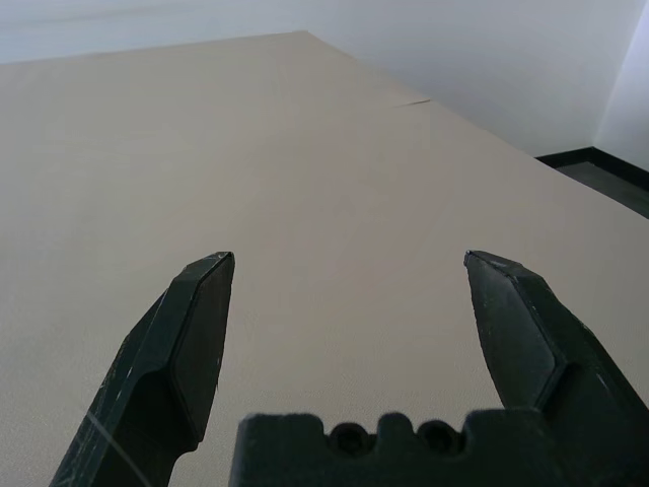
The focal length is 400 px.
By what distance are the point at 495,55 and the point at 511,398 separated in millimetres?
1185

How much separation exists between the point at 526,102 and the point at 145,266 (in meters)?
1.267

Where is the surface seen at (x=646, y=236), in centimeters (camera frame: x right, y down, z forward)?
(18.9, -0.4, 22.8)

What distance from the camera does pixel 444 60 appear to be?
1.015m

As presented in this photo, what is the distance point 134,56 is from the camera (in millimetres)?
756

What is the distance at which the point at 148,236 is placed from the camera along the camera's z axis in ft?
0.873

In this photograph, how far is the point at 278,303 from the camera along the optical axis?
0.672 feet

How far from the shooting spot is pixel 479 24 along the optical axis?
0.991 m

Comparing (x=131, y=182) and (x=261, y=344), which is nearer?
(x=261, y=344)

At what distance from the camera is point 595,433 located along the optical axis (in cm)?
7.0

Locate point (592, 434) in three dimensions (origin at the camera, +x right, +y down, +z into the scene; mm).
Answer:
(49, 34, 71)

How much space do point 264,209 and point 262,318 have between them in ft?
0.351

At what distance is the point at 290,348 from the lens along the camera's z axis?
180 millimetres

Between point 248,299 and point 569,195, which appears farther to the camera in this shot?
point 569,195

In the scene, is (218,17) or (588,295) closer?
(588,295)

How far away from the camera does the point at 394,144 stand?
36.5 centimetres

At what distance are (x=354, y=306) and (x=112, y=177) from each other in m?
0.267

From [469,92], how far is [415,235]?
1.009m

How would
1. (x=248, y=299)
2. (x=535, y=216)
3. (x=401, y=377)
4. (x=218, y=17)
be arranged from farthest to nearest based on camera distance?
(x=218, y=17) → (x=535, y=216) → (x=248, y=299) → (x=401, y=377)

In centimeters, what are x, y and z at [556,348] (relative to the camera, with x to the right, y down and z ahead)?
(4.5, 2.0, 7.6)

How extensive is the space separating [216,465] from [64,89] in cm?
68.0

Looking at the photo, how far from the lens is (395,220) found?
26.1cm

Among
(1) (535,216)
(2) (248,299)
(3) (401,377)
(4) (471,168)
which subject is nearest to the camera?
(3) (401,377)
